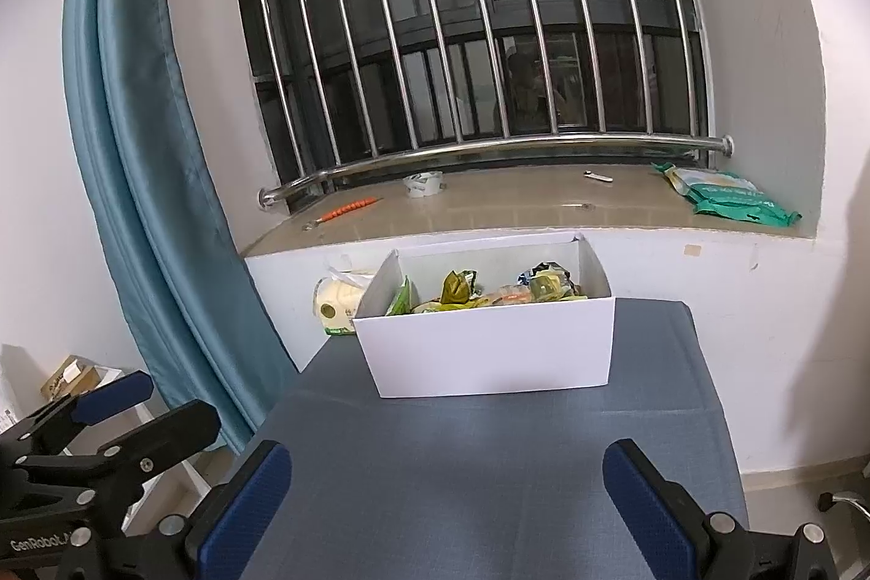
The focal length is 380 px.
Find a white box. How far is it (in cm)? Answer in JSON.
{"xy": [550, 344], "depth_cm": 39.1}
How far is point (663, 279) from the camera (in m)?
0.541
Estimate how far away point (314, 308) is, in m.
0.594
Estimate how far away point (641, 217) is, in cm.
54.0
